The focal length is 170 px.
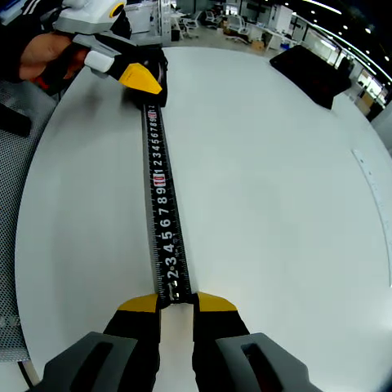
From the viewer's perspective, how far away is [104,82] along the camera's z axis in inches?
9.66

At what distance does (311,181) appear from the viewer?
173mm

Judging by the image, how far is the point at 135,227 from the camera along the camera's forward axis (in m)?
0.133

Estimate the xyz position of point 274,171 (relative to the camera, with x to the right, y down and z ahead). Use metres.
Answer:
(0.085, -0.028, 0.172)

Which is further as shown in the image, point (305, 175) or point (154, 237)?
point (305, 175)

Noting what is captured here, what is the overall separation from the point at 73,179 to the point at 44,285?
4.44 inches

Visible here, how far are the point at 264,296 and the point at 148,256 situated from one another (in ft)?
0.335

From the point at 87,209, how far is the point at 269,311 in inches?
7.29

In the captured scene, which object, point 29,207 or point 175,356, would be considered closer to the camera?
point 175,356

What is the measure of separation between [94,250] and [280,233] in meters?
0.164

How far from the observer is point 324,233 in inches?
5.83

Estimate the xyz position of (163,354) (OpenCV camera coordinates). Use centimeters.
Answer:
(-2.1, 12.3, 9.0)

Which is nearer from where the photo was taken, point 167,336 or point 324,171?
point 167,336

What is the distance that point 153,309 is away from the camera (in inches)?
2.97

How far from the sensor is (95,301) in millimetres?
102

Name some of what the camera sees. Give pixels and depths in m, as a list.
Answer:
- case [156, 69]: 0.184 m
- blade [162, 205]: 0.129 m

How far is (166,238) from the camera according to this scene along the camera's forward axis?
0.118 metres

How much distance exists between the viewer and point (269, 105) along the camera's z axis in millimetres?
235
